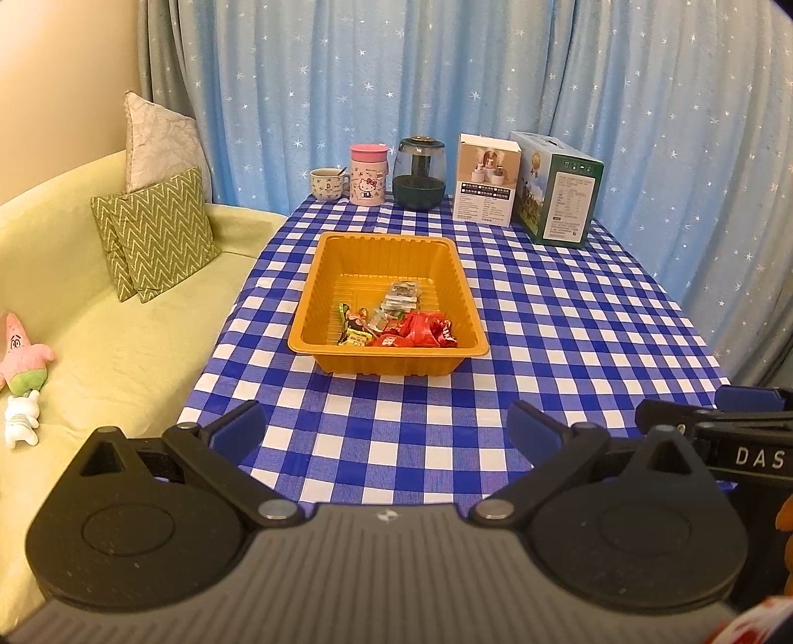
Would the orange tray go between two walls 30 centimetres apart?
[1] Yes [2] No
[1]
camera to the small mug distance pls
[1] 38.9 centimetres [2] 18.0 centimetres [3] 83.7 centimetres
[3]
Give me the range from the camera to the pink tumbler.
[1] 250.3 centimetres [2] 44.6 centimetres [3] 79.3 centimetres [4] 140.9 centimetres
[3]
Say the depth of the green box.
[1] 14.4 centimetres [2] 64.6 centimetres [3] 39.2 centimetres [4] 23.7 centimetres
[2]
